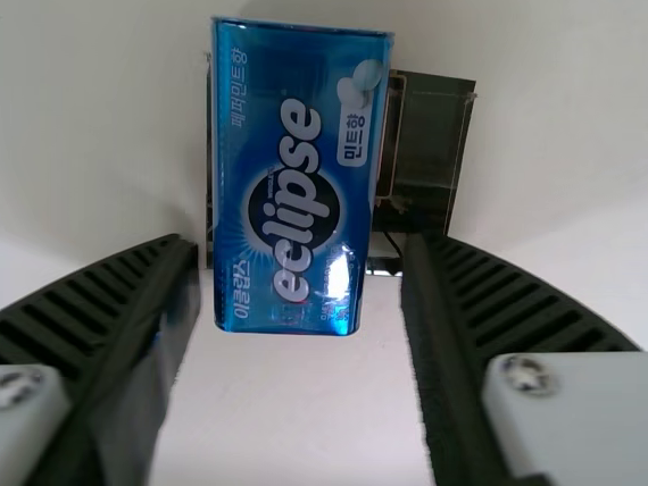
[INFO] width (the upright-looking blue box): 3.7 centimetres.
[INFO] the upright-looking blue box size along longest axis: 7.3 centimetres.
